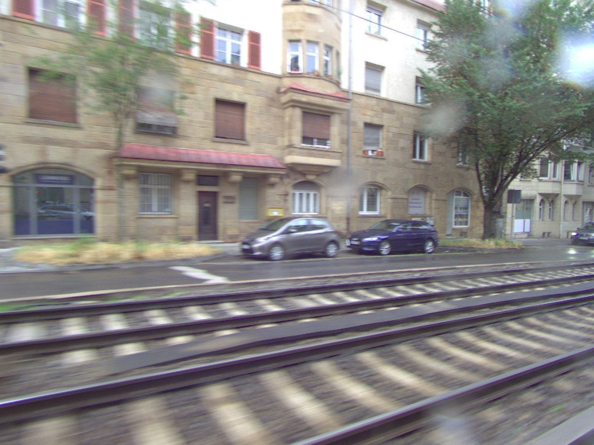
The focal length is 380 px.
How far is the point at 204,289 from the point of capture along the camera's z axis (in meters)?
7.49

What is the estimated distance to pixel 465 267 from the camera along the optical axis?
12.2 m

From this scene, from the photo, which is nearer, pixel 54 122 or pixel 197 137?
pixel 54 122

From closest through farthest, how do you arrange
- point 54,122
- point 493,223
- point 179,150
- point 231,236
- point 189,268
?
point 189,268 < point 54,122 < point 179,150 < point 231,236 < point 493,223

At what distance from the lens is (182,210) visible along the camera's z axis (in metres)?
15.7

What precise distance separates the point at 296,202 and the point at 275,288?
40.5ft

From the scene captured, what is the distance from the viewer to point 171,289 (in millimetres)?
7075

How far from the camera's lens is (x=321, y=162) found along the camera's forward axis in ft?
63.4

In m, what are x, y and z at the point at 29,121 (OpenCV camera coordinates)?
(-9.31, -3.38, 12.56)

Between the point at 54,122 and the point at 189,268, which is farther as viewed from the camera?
the point at 54,122

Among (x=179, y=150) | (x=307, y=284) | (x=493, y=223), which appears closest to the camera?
(x=307, y=284)

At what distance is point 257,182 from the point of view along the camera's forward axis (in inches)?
711

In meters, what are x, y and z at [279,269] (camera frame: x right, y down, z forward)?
(-0.50, 1.26, 10.55)

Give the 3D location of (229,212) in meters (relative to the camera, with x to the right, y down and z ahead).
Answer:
(-3.07, -0.41, 16.90)

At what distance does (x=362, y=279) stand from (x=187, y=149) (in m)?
9.90

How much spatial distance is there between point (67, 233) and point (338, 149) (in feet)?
43.1

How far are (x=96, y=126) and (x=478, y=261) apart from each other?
47.0ft

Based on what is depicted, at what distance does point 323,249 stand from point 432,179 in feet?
44.2

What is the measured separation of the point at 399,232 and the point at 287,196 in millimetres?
5728

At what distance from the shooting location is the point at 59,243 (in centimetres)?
1117

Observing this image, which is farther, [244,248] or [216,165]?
[216,165]

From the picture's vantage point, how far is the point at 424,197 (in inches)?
979

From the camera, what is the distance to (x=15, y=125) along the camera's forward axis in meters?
12.4
